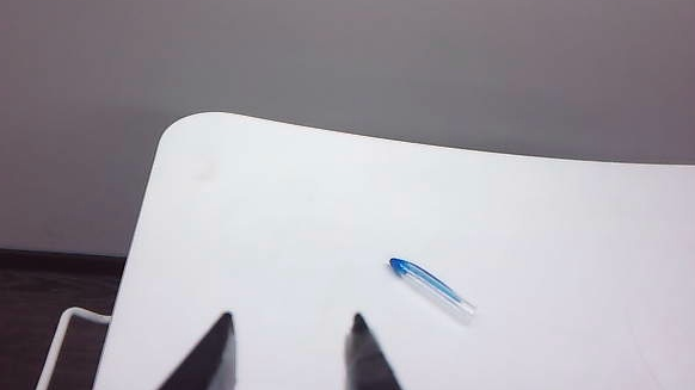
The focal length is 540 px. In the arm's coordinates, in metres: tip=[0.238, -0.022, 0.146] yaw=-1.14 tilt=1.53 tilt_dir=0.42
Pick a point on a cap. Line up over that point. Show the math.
Cap: pixel (430, 285)
Where the gripper would land: below the image
Gap right in the image: about 0.096 m
Gap up in the image: about 0.196 m
Image right, in the arm's axes = (cos(yaw), sin(yaw)) = (cos(-1.14), sin(-1.14)) = (0.418, -0.909)
Image up, in the arm's axes = (-sin(yaw), cos(yaw)) = (0.909, 0.418)
Move = gap right * image right + gap up * image up = 0.096 * (0.418, -0.909) + 0.196 * (0.909, 0.418) = (0.218, -0.005) m
Target = tip + move = (0.238, -0.022) + (0.218, -0.005) = (0.456, -0.027) m
Distance to move = sqrt(0.218^2 + (-0.005)^2) = 0.218 m
Lined up already (within 0.02 m)? 0.218 >= 0.02, so no
